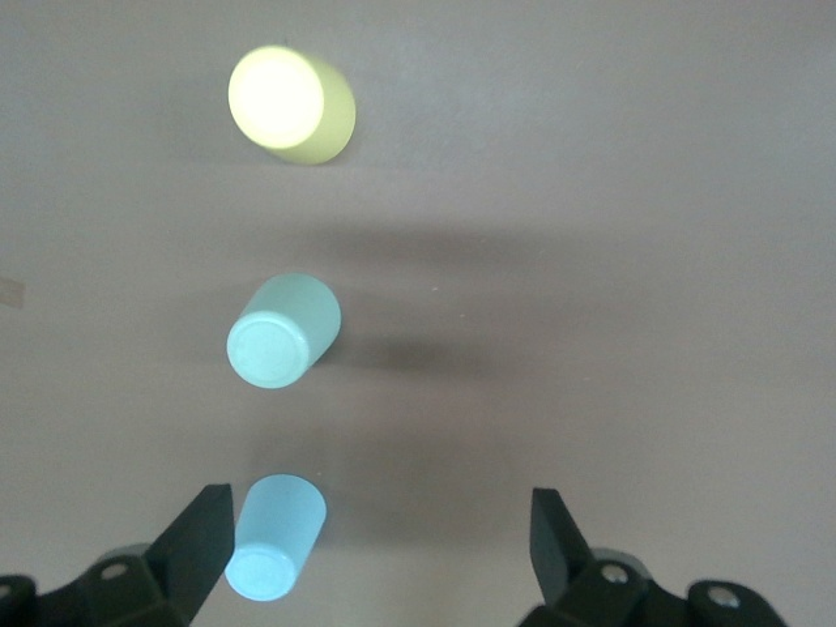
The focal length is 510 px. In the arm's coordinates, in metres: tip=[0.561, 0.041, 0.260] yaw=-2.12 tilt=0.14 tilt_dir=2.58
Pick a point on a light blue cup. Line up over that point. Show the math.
Light blue cup: pixel (282, 515)
Spot straight below the gripper: (404, 305)
Gap right in the image: about -0.106 m
Gap up in the image: about -0.170 m
Image right, in the arm's axes = (cos(yaw), sin(yaw)) = (cos(-2.12), sin(-2.12)) = (-0.522, -0.853)
Image up, in the arm's axes = (-sin(yaw), cos(yaw)) = (0.853, -0.522)
Move = gap right * image right + gap up * image up = -0.106 * (-0.522, -0.853) + (-0.170) * (0.853, -0.522) = (-0.090, 0.179) m
New position = tip + move = (0.561, 0.041) + (-0.090, 0.179) = (0.471, 0.220) m
Length of the move = sqrt((-0.090)^2 + 0.179^2) = 0.200 m
Already lined up (within 0.02 m)? 0.200 >= 0.02, so no
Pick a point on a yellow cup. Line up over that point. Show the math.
Yellow cup: pixel (291, 103)
Spot straight below the gripper: (404, 305)
Gap right in the image: about -0.062 m
Gap up in the image: about 0.145 m
Image right, in the arm's axes = (cos(yaw), sin(yaw)) = (cos(-2.12), sin(-2.12)) = (-0.522, -0.853)
Image up, in the arm's axes = (-sin(yaw), cos(yaw)) = (0.853, -0.522)
Move = gap right * image right + gap up * image up = -0.062 * (-0.522, -0.853) + 0.145 * (0.853, -0.522) = (0.156, -0.023) m
New position = tip + move = (0.561, 0.041) + (0.156, -0.023) = (0.717, 0.018) m
Length of the move = sqrt(0.156^2 + (-0.023)^2) = 0.158 m
Already lined up (within 0.02 m)? 0.158 >= 0.02, so no
